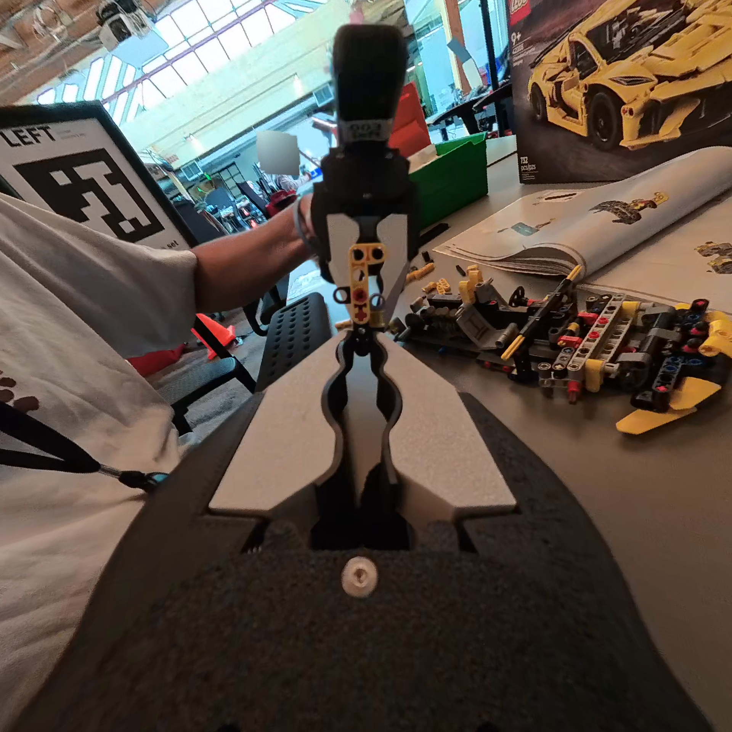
What is the true 3D distance from point (181, 311) to the open instruction booklet at (574, 233)? Answer: roughly 472 millimetres
Tell me whether the half-built car model at (562, 341) is closer to the camera than the bin at (451, 178). Answer: yep
Based on this photo, what's the distance between point (230, 11) and the bin at (451, 178)? Answer: roughly 6468 millimetres
Between the half-built car model at (562, 341) and the chair at (204, 381), how far is it? Answer: roughly 523 millimetres
Estimate the distance from the camera to the open instruction booklet at (574, 233). Answer: roughly 289 millimetres
Does the chair at (204, 381) lie beyond 1000 millimetres of the camera? Answer: nope
Identify whichever of point (703, 631) and point (18, 376) lies farther from the camera. Answer: point (18, 376)
How far off is point (34, 128) from whoever took this picture? Answer: roughly 485 millimetres
